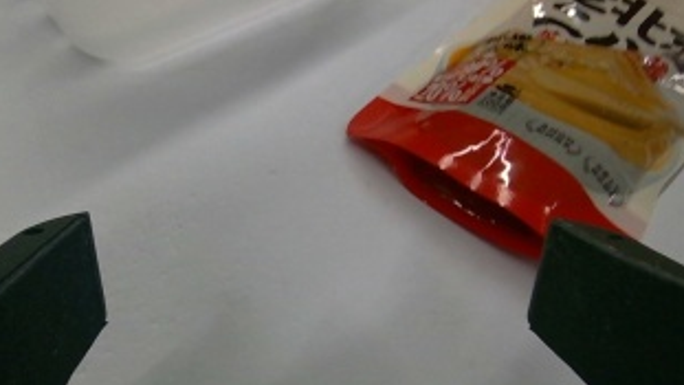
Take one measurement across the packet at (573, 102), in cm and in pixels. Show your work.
Physical size ≈ 9.0 cm
Edge pixels: (469, 27), (675, 175)
Size in pixels = √((675 - 469)² + (175 - 27)²) = 254 px
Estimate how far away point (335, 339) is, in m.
0.126
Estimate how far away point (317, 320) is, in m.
0.129
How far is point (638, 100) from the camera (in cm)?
14.9
